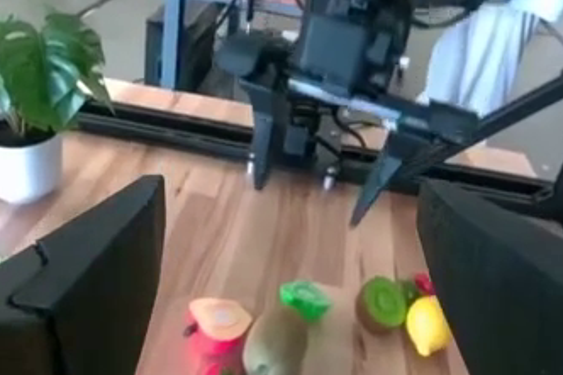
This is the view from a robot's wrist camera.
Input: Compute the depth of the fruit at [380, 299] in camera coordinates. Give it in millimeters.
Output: approximately 527 millimeters
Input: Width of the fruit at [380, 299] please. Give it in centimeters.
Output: approximately 5.0 centimeters
